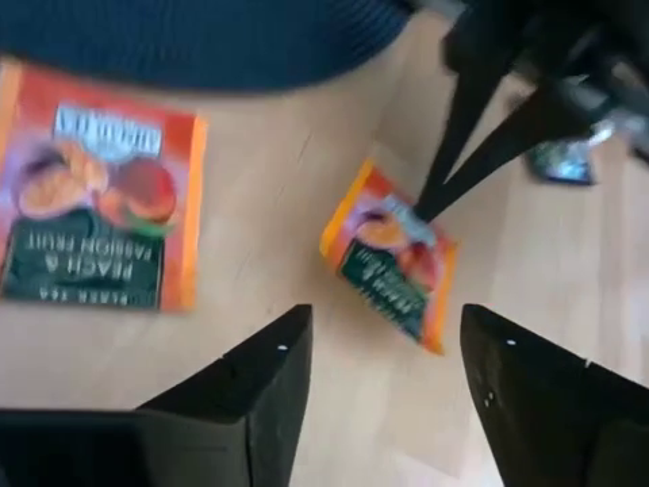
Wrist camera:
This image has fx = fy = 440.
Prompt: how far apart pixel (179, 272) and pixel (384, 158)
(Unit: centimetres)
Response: 11.7 cm

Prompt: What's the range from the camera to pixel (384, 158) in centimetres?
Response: 21.8 cm

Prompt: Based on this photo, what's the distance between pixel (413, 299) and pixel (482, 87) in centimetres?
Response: 9.1 cm

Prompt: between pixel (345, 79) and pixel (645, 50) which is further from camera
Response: pixel (345, 79)

